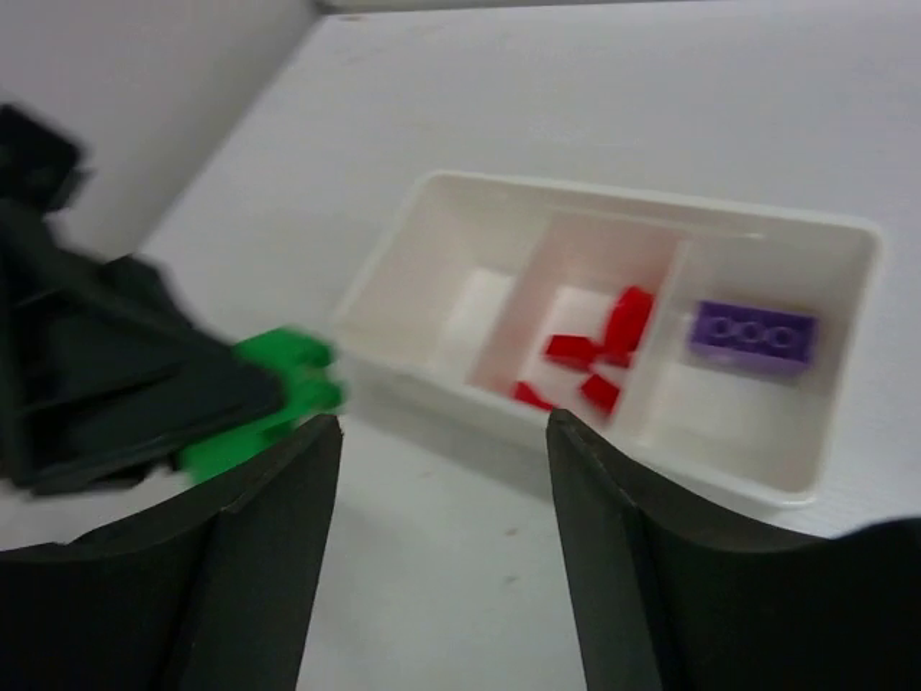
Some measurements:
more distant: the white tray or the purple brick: The white tray
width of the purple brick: 1.4 inches
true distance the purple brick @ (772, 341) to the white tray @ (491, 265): 8.0 inches
